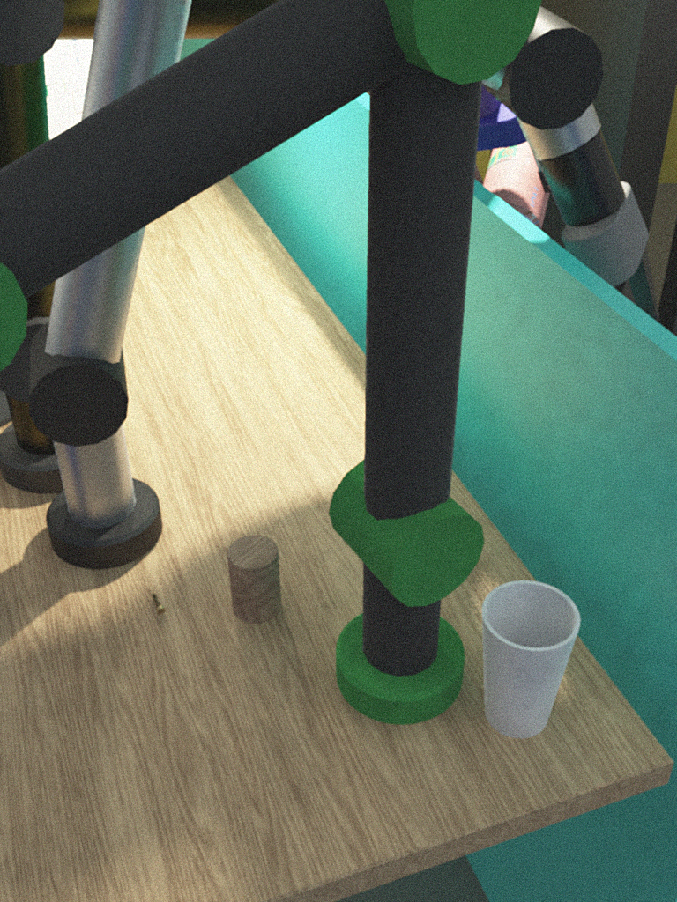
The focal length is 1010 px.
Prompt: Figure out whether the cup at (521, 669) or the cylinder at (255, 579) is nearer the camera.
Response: cup

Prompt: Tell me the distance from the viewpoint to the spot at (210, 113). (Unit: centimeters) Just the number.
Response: 48.8

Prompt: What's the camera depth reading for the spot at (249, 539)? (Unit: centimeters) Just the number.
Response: 86.6

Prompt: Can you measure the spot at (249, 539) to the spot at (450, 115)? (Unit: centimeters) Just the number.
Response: 44.2

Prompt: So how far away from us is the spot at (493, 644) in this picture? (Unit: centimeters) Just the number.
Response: 72.3

